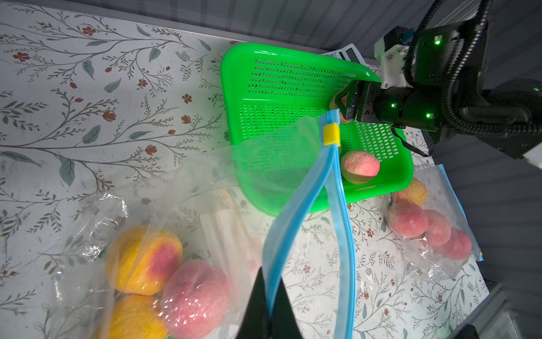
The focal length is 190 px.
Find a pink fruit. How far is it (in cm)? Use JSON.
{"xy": [409, 223], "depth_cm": 40.1}
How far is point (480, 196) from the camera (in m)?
0.570
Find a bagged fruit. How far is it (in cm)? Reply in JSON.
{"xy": [424, 214], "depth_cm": 41.3}
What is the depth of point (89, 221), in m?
0.244
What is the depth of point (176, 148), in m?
0.311
